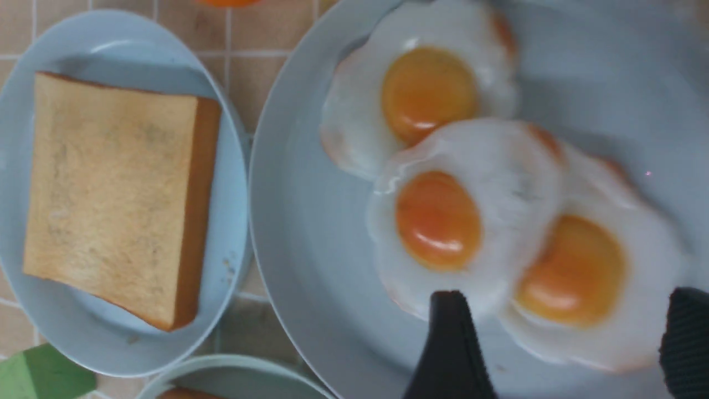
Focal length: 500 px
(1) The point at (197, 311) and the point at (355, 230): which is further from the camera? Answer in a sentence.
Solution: The farther one is the point at (197, 311).
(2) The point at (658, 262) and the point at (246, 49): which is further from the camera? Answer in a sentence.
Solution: The farther one is the point at (246, 49).
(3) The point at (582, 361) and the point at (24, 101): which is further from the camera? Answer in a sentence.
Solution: The farther one is the point at (24, 101).
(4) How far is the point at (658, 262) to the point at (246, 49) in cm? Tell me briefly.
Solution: Roughly 19.8 cm in a straight line.
